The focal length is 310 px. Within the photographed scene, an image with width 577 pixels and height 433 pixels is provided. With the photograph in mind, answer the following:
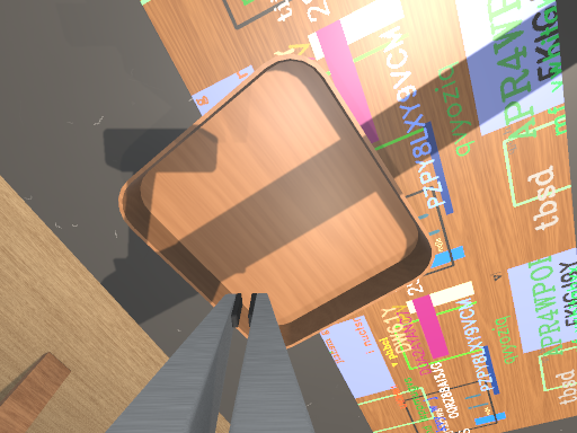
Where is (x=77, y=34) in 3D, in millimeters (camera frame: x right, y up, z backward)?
(-137, 118, -200)

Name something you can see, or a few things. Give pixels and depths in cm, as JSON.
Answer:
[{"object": "tray", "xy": [281, 204], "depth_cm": 24.2}]

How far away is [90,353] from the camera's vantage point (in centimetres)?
132.2

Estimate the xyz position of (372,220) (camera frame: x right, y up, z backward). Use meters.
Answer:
(0.067, -0.003, -0.246)

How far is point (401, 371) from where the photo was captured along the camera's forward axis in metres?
0.32

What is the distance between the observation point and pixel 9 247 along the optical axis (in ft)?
3.63

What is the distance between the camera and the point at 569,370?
31.5 centimetres

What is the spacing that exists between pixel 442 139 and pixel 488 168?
44 millimetres

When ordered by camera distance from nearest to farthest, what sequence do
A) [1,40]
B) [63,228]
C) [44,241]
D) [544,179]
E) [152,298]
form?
[1,40] < [544,179] < [63,228] < [152,298] < [44,241]

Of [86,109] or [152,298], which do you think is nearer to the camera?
[86,109]

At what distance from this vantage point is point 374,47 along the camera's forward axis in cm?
19.9

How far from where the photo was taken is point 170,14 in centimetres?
19.3

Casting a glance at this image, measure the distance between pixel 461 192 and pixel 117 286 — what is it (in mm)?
306

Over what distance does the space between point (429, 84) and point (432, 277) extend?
16.0cm

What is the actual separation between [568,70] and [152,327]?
0.39 meters

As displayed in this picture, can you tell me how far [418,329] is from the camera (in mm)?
296

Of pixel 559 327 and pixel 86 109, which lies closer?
pixel 86 109

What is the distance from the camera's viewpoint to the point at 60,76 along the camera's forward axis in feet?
0.69
